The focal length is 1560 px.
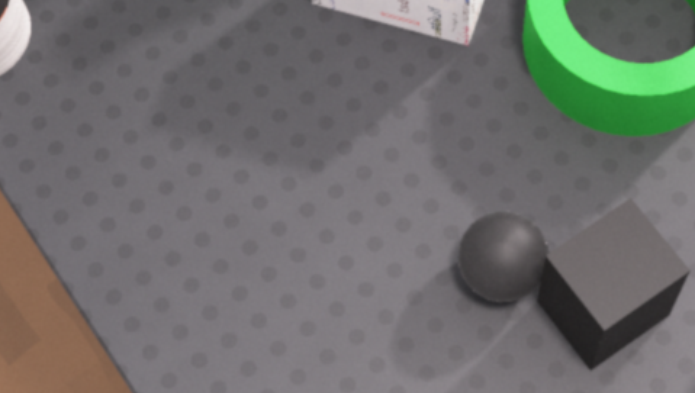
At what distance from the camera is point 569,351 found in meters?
0.74

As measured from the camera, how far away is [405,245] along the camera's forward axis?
2.497 feet

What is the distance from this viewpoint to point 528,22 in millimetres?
762

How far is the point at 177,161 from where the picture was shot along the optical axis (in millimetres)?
784

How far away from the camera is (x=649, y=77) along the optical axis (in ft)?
2.41

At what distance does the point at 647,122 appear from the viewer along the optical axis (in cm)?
76.1
